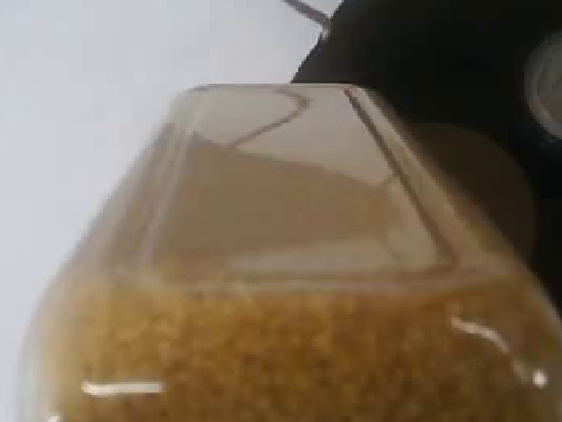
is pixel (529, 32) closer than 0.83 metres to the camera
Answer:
Yes.
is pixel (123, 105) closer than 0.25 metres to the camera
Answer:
No.
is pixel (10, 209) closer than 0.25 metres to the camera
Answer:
No.
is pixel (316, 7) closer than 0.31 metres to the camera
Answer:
No.
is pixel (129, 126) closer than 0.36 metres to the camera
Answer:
No.
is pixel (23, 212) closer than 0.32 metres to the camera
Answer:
No.
